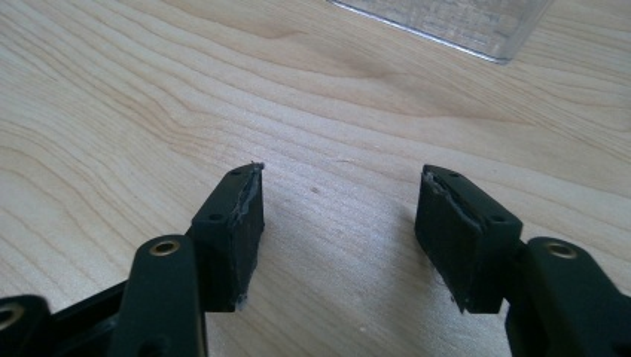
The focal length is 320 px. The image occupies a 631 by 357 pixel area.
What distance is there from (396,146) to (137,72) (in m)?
0.12

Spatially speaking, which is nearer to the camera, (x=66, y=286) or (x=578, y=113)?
(x=66, y=286)

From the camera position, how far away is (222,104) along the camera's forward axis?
0.13 metres

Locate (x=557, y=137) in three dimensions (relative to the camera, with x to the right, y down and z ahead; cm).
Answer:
(9.6, -1.7, 12.6)

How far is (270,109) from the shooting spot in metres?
0.13

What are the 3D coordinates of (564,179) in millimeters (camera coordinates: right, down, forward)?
(92, 0, 117)

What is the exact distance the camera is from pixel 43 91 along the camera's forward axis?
0.14 meters

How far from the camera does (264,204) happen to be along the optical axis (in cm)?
11.2

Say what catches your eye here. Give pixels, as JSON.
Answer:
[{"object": "clear box", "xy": [447, 23]}]

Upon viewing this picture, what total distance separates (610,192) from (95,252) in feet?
0.58

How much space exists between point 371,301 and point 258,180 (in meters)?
0.05

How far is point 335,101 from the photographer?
5.31 inches

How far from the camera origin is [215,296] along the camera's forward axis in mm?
71

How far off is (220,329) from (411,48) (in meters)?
0.14

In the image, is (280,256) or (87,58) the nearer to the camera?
(280,256)

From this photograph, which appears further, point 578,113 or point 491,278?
point 578,113

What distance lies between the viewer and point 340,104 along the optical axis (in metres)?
0.13

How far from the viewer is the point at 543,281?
5.7 centimetres
